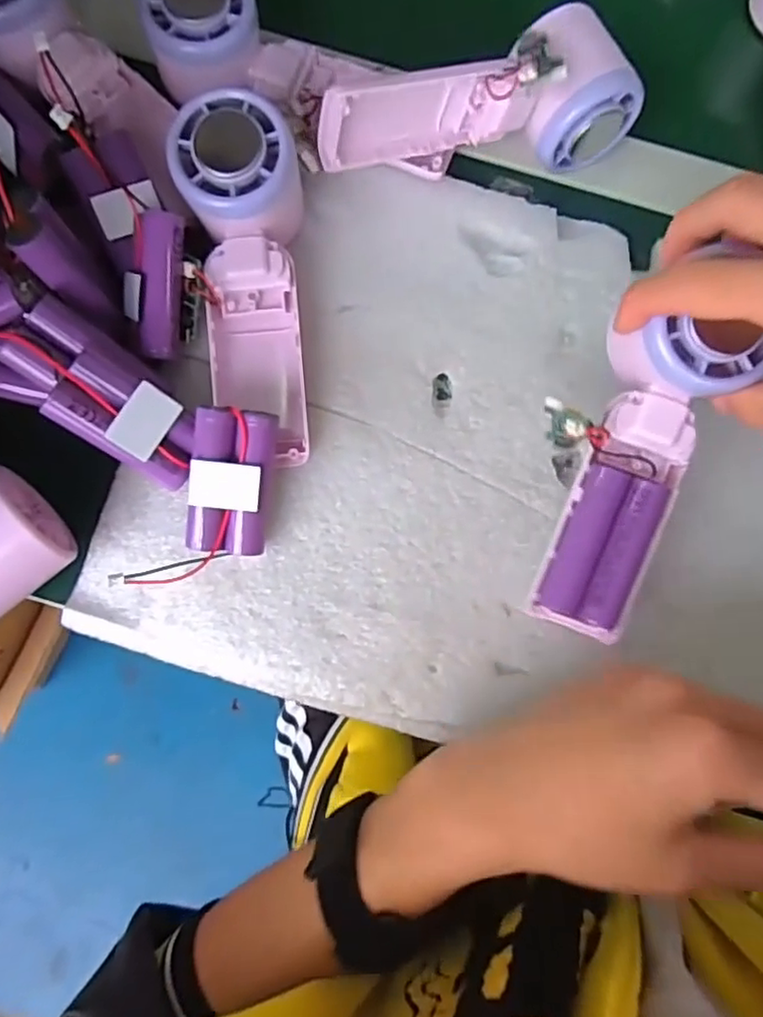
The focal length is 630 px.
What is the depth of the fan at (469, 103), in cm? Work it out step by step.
Opposite edges: (326, 172), (631, 65)
Actual size ≈ 15.9 cm
Apparent size = sqrt((631 - 326)^2 + (172 - 65)^2) = 323 px
Depth = focal length * actual size / apparent size = 630 * 15.9 / 323 = 31.0 cm
